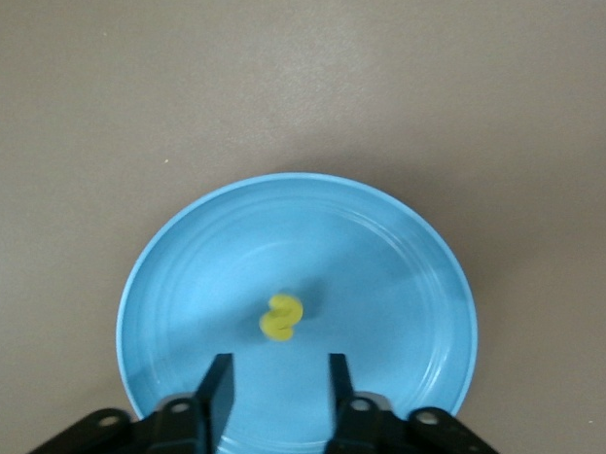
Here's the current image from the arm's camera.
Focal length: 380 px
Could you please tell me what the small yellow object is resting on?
On a blue plate

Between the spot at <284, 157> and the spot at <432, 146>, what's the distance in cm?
8.2

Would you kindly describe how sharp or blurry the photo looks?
The photo looks soft and slightly blurry.

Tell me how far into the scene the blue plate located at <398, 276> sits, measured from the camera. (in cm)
21.4

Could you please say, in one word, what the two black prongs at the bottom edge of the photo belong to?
Gripper

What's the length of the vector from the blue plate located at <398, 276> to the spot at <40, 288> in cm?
21.0

